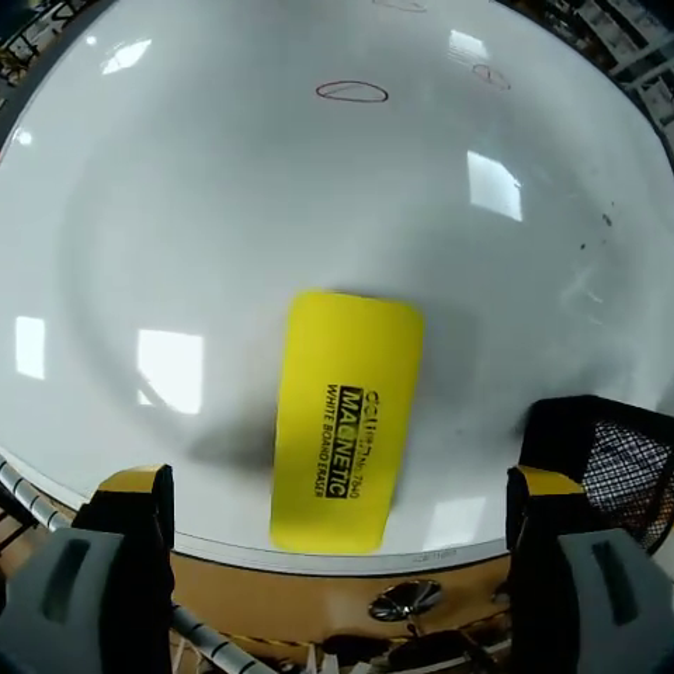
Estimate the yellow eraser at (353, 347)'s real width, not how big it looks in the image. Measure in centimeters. 4.8
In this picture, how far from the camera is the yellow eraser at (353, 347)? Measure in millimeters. 102
